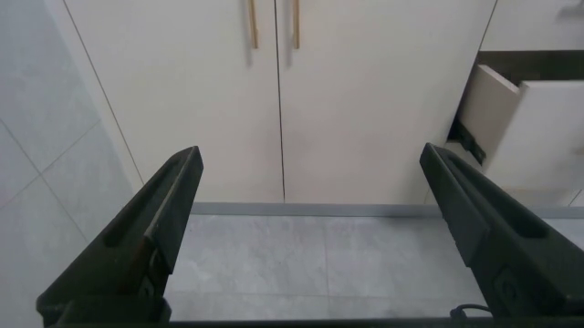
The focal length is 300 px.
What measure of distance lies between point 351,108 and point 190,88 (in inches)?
14.18

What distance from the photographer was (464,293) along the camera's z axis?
2.481ft

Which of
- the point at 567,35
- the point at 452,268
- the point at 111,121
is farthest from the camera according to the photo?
the point at 452,268

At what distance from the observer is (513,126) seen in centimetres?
52.2

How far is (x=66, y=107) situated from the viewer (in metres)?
0.596

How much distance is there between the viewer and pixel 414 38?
0.569 metres

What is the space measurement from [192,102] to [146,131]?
0.153 meters

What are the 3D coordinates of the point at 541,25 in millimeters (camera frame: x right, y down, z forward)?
(472, -268, 549)

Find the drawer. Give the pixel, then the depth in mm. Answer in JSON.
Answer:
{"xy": [547, 118], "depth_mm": 509}

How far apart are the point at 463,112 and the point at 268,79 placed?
44.3cm

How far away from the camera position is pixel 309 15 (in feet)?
1.798

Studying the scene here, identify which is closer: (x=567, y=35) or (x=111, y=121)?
(x=567, y=35)

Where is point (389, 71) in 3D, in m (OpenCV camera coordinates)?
(0.203, -0.199, 0.612)

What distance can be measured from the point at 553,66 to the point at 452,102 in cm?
20.3

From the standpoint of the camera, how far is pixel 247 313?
72.0cm

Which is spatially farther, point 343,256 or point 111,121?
point 343,256

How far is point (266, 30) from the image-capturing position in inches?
22.36

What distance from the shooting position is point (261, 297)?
75.5 cm
